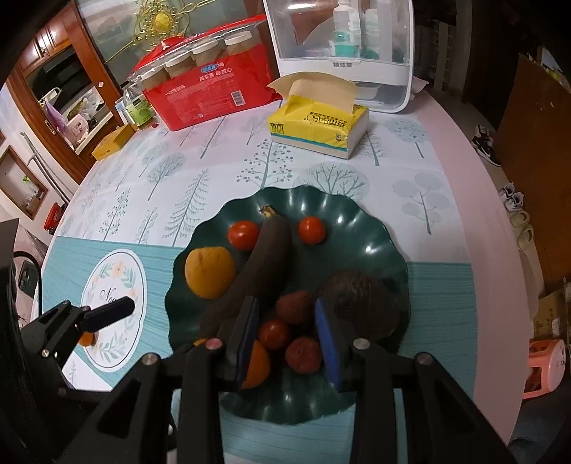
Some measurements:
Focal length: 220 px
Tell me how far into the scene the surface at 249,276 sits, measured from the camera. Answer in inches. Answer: 7.4 inches
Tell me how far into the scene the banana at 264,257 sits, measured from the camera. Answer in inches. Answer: 7.7 inches
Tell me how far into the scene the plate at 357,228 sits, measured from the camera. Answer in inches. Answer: 8.4 inches
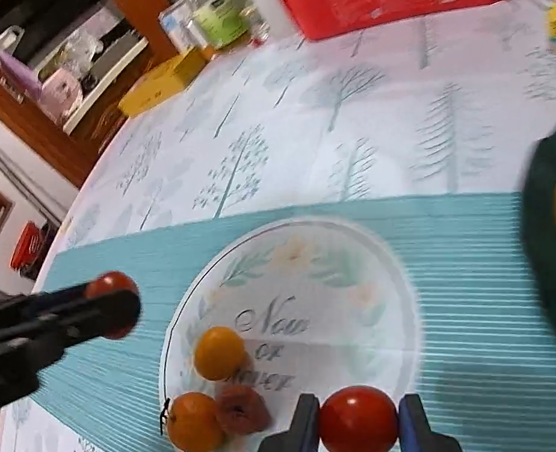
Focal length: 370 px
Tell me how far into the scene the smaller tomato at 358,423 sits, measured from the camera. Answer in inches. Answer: 3.9 inches
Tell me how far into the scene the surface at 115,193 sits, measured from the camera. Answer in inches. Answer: 20.8 inches
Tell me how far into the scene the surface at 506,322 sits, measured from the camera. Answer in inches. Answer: 6.3 inches
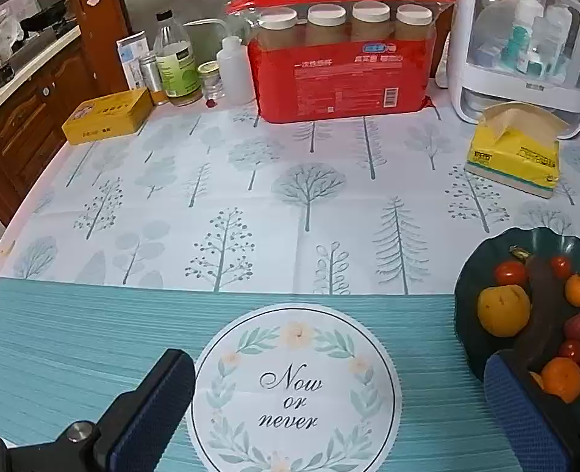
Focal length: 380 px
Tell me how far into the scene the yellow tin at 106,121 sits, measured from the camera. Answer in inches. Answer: 25.4 inches
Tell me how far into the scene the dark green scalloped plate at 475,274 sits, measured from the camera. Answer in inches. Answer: 14.0 inches
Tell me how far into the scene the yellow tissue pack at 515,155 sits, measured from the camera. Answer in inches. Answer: 16.8 inches
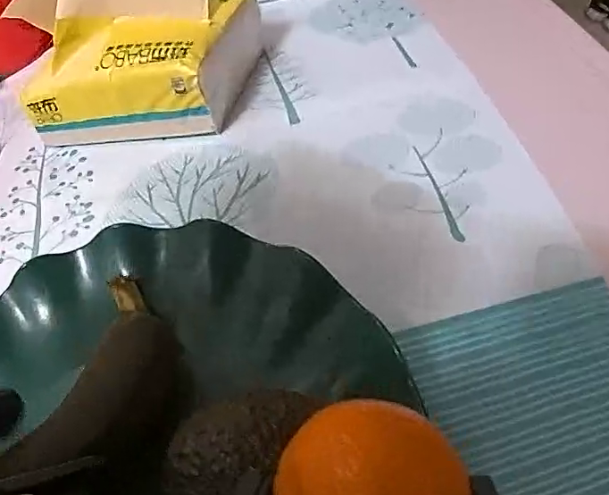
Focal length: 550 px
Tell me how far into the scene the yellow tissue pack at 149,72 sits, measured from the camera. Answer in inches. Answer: 11.1 inches
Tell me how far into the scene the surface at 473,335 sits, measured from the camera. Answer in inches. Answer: 8.1 inches
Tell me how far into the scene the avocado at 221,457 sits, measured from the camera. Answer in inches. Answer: 5.2 inches
